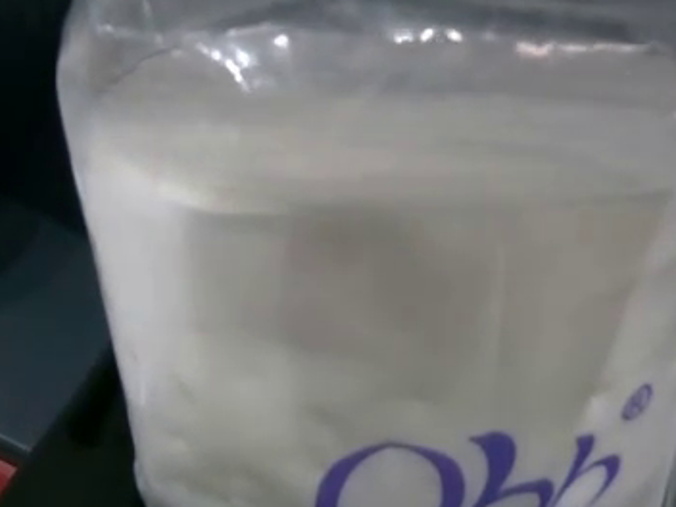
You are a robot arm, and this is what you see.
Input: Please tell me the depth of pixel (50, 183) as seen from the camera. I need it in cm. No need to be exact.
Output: 41cm
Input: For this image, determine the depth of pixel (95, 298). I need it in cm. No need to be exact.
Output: 39cm
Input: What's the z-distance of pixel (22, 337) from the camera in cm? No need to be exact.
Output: 36cm
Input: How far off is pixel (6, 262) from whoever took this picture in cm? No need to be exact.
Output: 39cm
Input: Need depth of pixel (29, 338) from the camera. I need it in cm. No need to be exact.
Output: 36cm
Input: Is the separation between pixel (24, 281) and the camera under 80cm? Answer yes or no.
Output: yes
